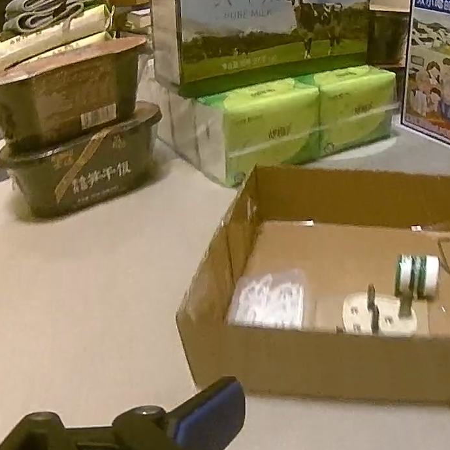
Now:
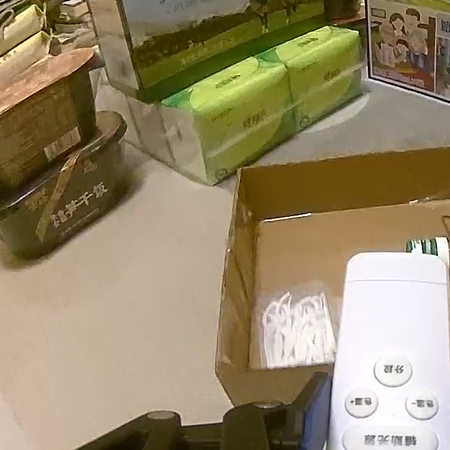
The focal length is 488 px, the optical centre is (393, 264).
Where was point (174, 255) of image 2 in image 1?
[177, 237]
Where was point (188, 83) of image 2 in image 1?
[226, 88]
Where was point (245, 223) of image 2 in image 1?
[248, 216]
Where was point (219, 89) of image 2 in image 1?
[253, 98]
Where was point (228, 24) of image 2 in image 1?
[273, 41]
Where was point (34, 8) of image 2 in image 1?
[103, 8]
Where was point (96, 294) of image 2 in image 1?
[95, 257]
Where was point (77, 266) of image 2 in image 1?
[84, 231]
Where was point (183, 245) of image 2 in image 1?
[187, 231]
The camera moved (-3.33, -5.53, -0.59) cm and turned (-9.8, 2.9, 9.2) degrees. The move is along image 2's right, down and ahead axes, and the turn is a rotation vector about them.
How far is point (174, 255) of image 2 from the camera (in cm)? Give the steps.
Match in image 1: (177, 237)
Lens distortion: too large to triangulate
Estimated depth ≈ 43.3 cm
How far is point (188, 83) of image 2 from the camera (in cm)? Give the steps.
Match in image 1: (226, 88)
Lens distortion: too large to triangulate
Estimated depth ≈ 48.2 cm
